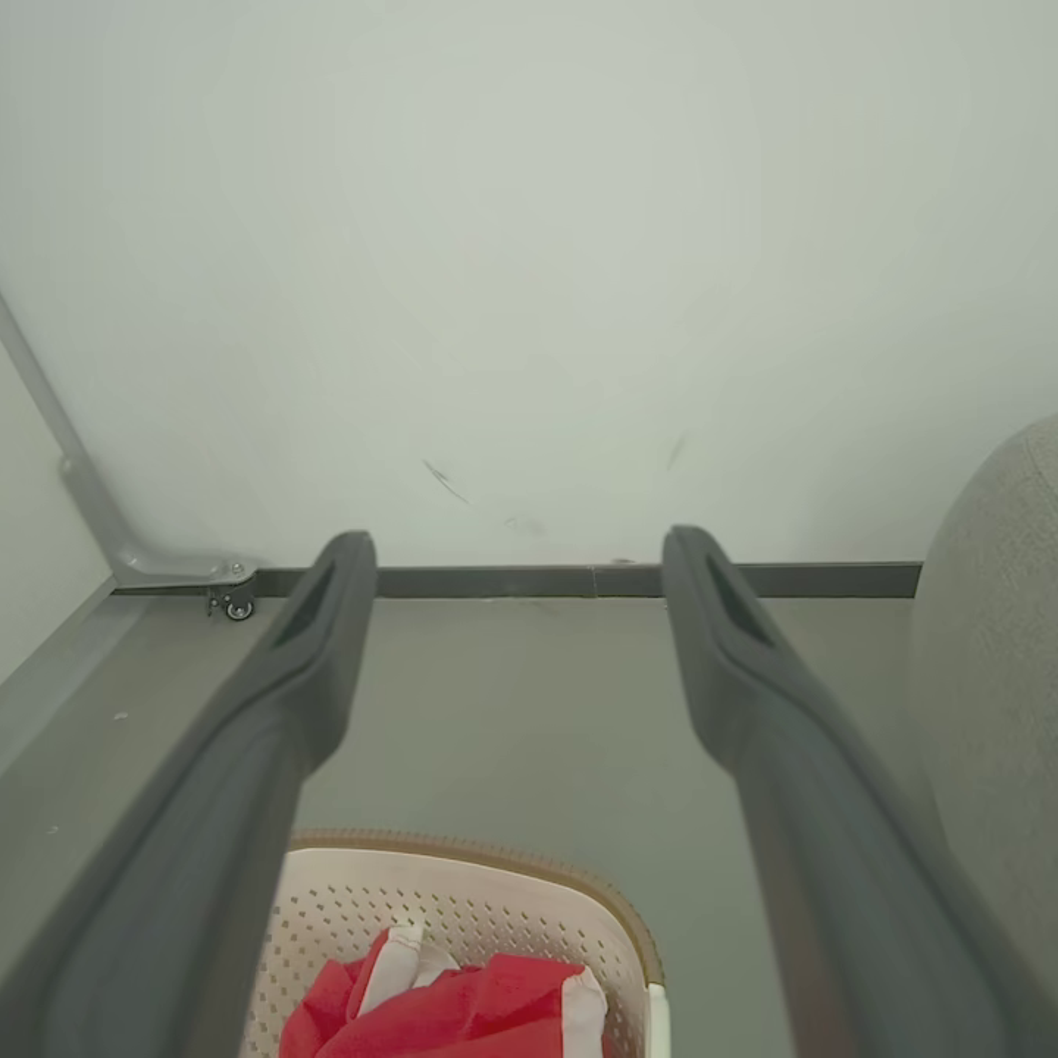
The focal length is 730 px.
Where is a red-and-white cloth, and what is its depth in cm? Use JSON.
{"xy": [397, 1004], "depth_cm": 44.4}
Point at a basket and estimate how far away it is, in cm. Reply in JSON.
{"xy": [495, 901], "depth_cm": 48.7}
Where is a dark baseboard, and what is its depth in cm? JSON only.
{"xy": [782, 578], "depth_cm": 80.3}
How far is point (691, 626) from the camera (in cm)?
9.7
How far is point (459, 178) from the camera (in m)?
0.653
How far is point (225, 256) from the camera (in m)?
0.755
